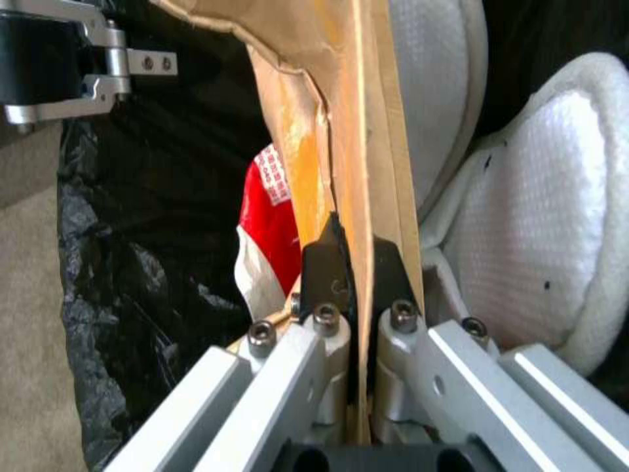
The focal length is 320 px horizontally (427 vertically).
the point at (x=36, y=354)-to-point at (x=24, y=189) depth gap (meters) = 0.088
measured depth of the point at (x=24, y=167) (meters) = 0.615
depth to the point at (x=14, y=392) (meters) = 0.499
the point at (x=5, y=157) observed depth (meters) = 0.619
